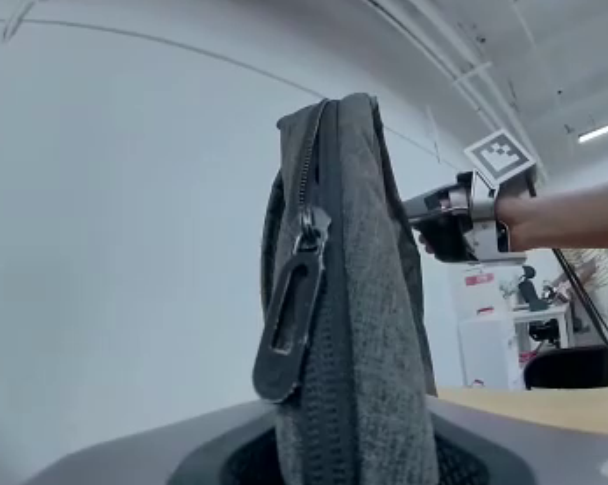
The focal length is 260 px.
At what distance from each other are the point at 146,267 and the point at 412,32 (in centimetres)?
191.0

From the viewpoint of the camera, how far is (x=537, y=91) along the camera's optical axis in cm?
249.4

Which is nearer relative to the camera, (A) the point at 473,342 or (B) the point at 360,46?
(A) the point at 473,342

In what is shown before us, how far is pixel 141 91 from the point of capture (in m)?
0.775

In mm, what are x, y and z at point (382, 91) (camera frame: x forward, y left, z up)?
(1599, -496, 1015)

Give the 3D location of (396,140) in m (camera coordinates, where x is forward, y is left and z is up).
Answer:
(1.535, -0.561, 0.643)

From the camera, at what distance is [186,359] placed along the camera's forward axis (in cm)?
67.8

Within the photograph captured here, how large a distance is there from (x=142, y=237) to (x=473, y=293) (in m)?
1.632

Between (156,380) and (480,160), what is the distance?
84.2 centimetres

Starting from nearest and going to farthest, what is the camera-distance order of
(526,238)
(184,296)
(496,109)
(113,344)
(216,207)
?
(526,238), (113,344), (184,296), (216,207), (496,109)

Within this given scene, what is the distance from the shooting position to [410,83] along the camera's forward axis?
1.907 metres

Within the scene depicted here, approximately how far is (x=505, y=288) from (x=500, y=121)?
1.646 meters

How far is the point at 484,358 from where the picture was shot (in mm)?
1232

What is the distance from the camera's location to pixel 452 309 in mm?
1427

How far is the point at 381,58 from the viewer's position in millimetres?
1727

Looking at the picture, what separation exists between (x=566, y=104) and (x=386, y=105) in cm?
360.4

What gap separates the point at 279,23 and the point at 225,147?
90.8 cm

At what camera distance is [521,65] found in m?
2.209

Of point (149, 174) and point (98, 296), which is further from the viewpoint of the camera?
point (149, 174)

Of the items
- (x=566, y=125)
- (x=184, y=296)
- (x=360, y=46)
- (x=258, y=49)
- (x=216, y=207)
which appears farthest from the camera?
(x=566, y=125)

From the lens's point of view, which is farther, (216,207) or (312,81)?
(312,81)

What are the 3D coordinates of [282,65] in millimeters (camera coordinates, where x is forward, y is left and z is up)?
(1155, 118, 840)

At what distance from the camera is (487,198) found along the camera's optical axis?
0.860 ft
